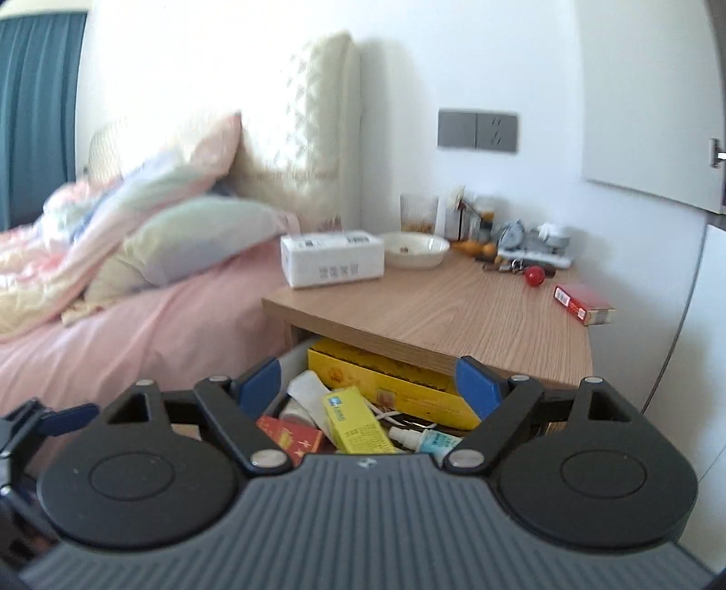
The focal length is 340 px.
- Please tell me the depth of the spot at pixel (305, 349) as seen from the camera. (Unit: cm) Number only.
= 45.5
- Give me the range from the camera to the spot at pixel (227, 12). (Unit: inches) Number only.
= 31.6
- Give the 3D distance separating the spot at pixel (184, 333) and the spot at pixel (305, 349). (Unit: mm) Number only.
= 177
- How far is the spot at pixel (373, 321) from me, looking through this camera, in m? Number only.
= 0.377
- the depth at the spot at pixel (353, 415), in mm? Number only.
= 322
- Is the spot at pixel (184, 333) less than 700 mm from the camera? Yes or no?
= Yes.
